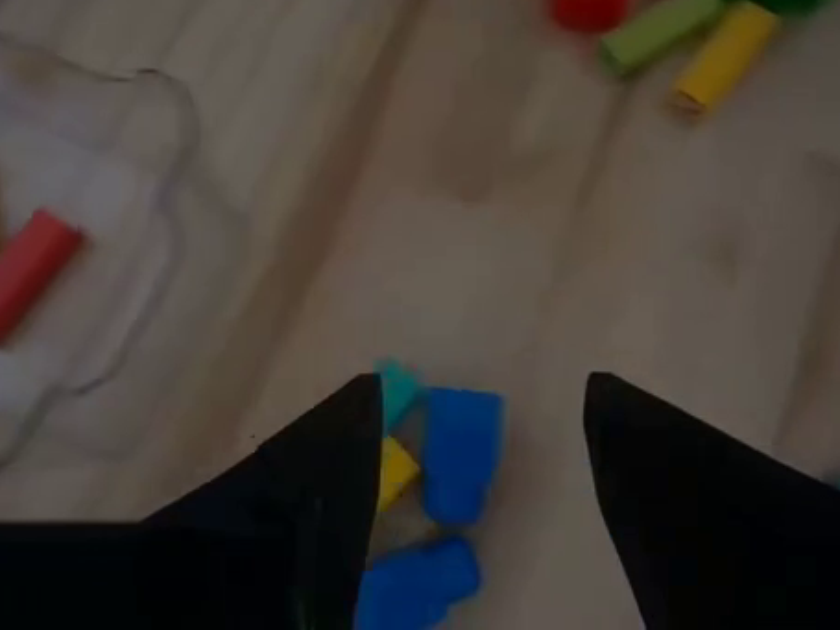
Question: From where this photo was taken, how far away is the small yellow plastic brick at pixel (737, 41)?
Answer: 13.0 inches

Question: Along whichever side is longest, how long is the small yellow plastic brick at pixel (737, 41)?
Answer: 2.8 inches

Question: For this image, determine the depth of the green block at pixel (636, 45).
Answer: 13.2 inches

